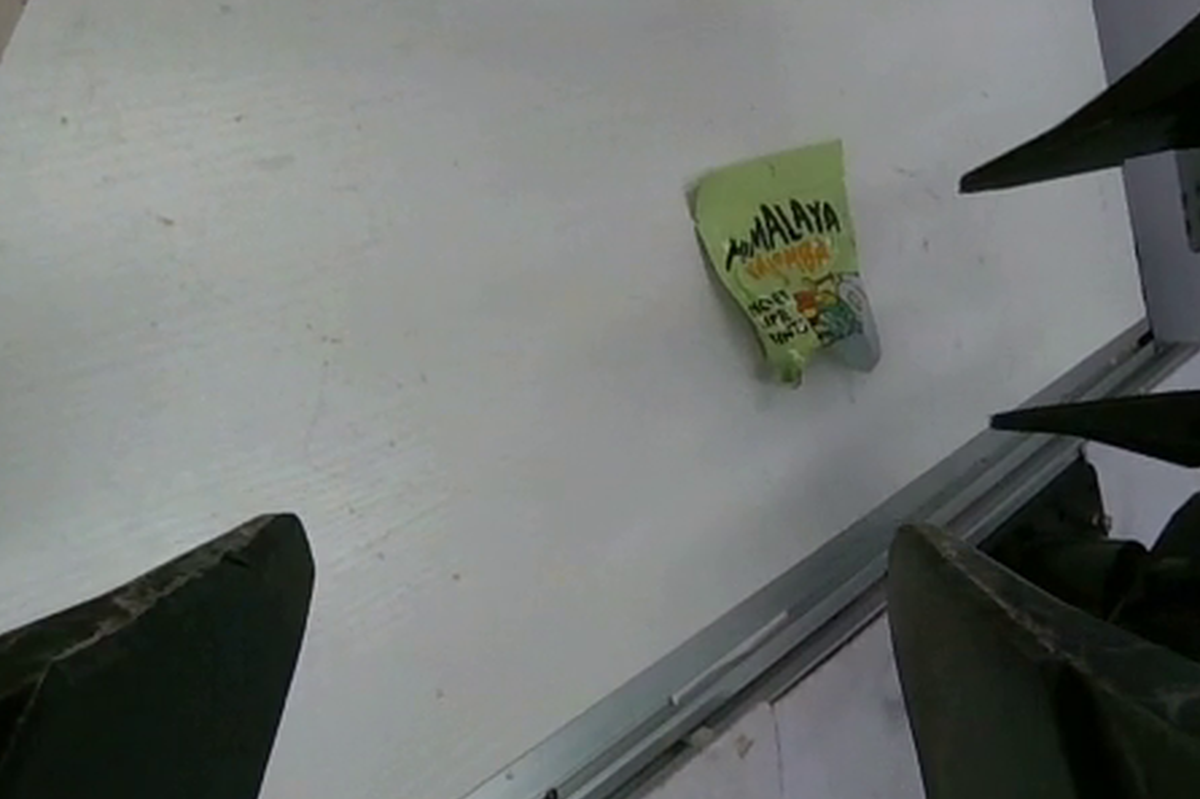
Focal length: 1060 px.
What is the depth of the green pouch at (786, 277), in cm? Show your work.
True size ~ 9.0 cm
Edges: (763, 160), (804, 369)
Apparent size = sqrt((804 - 763)**2 + (369 - 160)**2) = 213 px
Depth = focal length * true size / apparent size = 1060 * 9.0 / 213 = 44.8 cm
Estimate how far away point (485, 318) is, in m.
0.35
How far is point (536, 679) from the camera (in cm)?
36.9
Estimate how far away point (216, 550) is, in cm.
12.5
